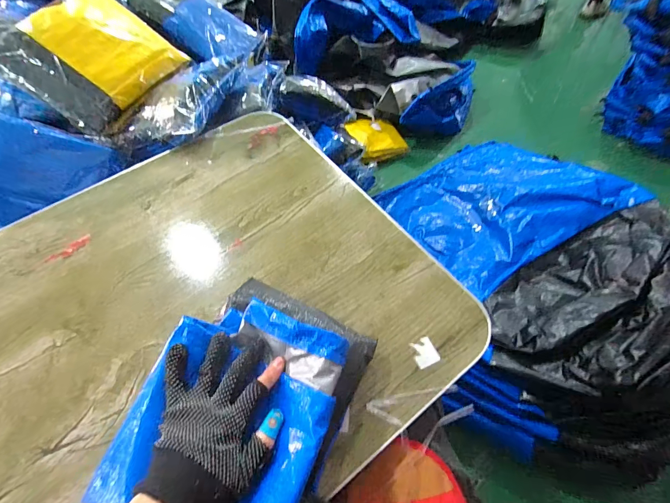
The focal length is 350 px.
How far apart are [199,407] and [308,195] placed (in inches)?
13.97

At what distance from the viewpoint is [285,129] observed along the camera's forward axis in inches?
26.22

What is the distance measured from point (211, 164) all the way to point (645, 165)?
55.90 inches

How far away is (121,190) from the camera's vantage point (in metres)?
0.595

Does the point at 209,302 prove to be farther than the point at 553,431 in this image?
No

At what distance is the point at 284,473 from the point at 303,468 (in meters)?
0.018

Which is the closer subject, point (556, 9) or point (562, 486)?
point (562, 486)

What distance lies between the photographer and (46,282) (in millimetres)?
506

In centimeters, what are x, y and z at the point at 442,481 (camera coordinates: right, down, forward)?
(12.5, 26.9, 40.6)

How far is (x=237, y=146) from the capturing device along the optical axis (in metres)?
0.646

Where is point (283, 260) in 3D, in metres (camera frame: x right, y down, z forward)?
(-0.076, 0.013, 0.517)

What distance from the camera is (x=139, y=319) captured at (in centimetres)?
47.3

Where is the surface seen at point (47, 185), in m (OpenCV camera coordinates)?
(-0.502, -0.115, 0.607)

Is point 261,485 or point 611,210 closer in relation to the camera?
point 261,485

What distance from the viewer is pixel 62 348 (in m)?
0.455

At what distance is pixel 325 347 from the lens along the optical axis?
356mm

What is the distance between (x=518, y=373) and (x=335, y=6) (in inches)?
53.55

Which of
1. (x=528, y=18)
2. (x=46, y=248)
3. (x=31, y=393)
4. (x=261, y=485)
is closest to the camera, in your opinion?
(x=261, y=485)

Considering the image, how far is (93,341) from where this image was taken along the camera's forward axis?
0.460 meters

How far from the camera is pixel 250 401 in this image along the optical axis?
34.8 centimetres

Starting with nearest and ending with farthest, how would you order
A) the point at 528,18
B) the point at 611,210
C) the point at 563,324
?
the point at 563,324
the point at 611,210
the point at 528,18

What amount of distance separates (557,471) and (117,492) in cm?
80.9

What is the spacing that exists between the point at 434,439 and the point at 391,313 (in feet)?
0.527
